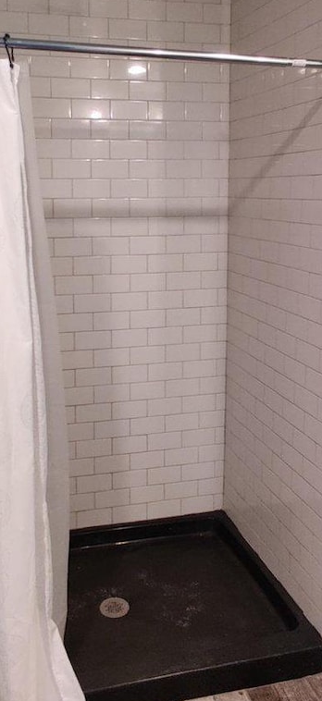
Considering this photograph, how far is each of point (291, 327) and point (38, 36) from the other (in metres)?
1.52

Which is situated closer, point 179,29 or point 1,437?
point 1,437

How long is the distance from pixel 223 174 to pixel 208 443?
1220 mm

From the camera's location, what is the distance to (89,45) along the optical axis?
167 centimetres

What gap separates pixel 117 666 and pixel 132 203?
5.55 feet

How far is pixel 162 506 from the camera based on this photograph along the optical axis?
10.2 ft

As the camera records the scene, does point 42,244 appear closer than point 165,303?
Yes

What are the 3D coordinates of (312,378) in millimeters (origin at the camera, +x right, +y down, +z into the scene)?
(507, 87, 2270)

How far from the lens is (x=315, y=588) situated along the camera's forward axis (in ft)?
7.70

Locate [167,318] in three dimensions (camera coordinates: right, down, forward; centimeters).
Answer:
(3, -15, 291)

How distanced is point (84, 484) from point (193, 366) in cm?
70

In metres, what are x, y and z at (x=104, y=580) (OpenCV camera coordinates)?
(-0.23, 0.91, 2.78)

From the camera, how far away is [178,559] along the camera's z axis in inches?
115

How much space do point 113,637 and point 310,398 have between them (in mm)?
1072

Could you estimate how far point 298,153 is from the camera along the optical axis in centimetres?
225

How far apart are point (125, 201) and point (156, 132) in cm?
32

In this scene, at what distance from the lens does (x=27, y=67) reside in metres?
1.67

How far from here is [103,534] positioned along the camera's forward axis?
300 centimetres

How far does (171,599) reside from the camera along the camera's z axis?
2648mm

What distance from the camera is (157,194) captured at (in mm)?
2776

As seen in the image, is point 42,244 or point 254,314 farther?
point 254,314
